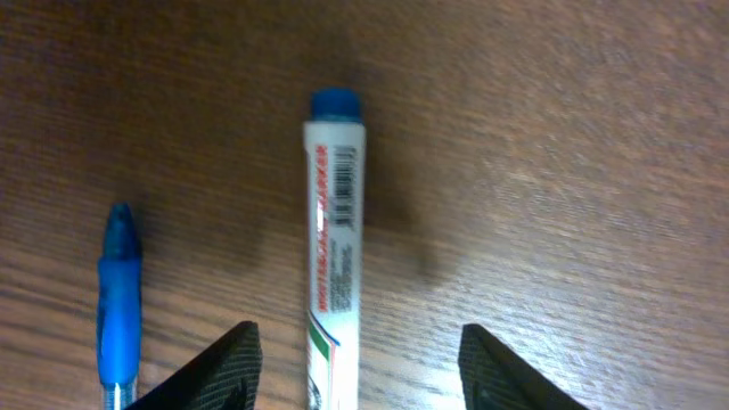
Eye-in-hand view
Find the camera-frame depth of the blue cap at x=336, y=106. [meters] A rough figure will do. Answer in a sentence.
The blue cap at x=336, y=106 is at a depth of 0.09 m.
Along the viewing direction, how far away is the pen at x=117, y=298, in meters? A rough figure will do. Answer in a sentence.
In camera coordinates, the pen at x=117, y=298 has a depth of 0.11 m.
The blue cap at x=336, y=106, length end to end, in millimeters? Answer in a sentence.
The actual length of the blue cap at x=336, y=106 is close to 12 mm.
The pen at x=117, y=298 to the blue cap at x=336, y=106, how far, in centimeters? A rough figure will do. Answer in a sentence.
The distance from the pen at x=117, y=298 to the blue cap at x=336, y=106 is 9 cm.
